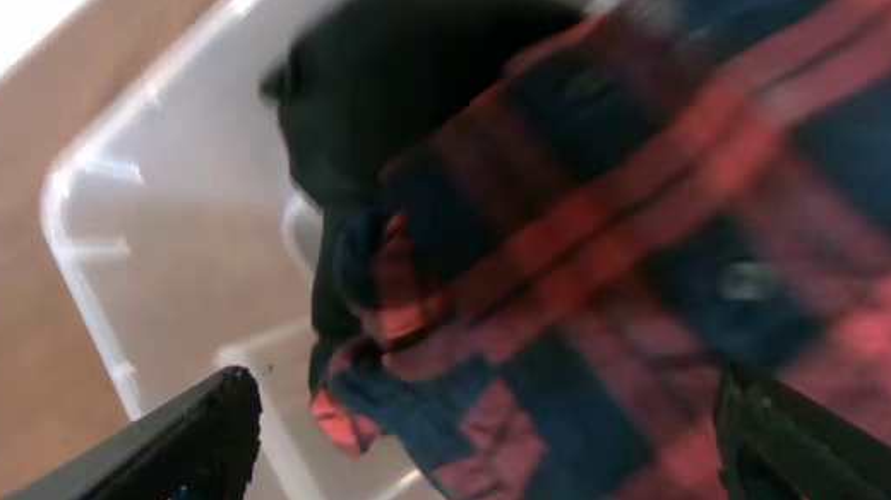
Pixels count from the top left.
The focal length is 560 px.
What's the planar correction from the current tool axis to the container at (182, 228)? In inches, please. left by 5.7 inches and down by 2.5 inches
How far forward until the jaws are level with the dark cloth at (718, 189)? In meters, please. about 0.084 meters
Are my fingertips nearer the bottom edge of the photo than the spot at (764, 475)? no
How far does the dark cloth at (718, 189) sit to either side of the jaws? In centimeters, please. right by 7.6 centimeters
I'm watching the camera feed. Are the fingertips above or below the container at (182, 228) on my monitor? below
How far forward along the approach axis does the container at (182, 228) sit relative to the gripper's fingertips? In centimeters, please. about 17.0 centimeters
